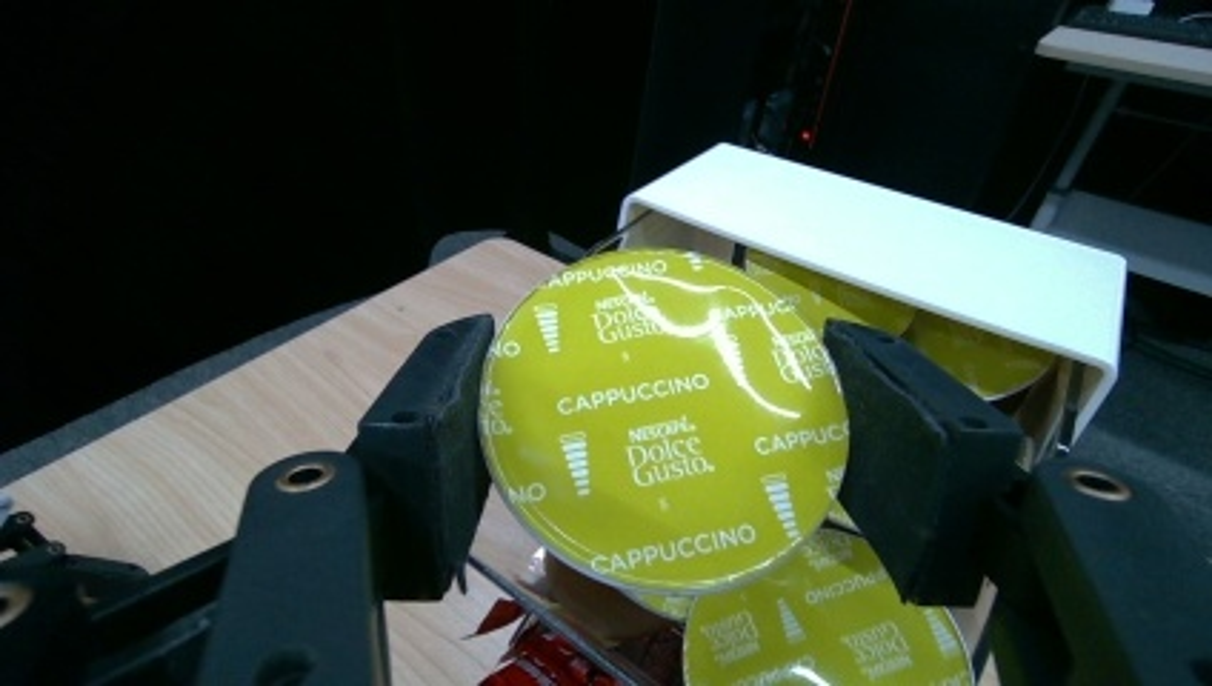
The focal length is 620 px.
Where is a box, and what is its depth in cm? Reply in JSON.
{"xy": [999, 278], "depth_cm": 16.7}
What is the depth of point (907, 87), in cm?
141.4
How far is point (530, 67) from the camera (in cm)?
123.1
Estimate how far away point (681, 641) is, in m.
0.140
